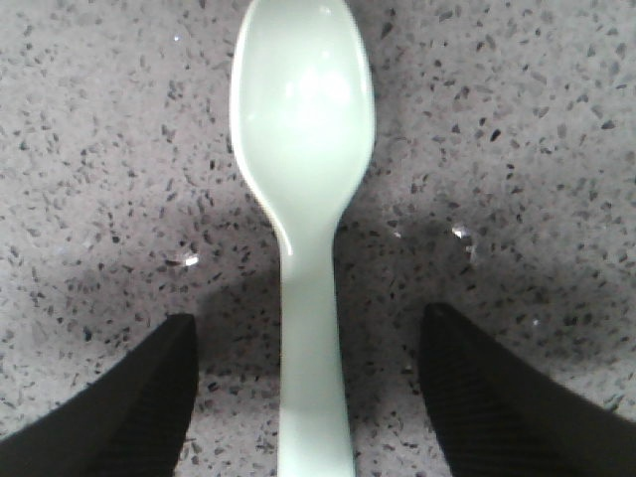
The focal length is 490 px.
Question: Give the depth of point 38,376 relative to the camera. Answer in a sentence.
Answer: The depth of point 38,376 is 5.6 inches.

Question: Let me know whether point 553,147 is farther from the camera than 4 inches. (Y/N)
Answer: Y

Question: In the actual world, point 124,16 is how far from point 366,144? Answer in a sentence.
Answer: The direct distance between point 124,16 and point 366,144 works out to 2.7 inches.

